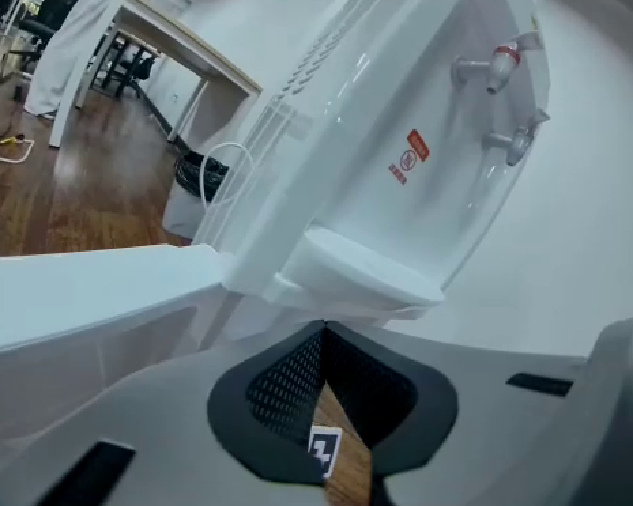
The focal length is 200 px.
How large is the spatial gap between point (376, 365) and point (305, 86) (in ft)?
0.671

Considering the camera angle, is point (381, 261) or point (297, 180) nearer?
point (297, 180)

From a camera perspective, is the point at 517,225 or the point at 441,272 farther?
the point at 517,225

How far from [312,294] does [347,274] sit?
34 mm

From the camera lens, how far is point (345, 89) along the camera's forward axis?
0.276 feet

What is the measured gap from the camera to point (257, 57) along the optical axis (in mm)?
1042

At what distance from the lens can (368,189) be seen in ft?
0.502

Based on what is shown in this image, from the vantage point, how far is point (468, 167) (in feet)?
0.612

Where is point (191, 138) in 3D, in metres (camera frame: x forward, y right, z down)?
(1.263, -0.966, -0.829)

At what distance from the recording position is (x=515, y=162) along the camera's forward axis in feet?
0.524

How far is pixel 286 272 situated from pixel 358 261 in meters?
0.048

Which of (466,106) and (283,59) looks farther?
(283,59)

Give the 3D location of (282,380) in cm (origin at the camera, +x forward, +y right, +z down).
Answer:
(7.9, -1.4, 5.2)

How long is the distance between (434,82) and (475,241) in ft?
0.701

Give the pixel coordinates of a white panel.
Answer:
(33, 294)

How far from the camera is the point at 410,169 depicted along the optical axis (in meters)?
0.158

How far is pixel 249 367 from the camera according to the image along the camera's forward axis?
2.78 inches

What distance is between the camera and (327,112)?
0.090 meters
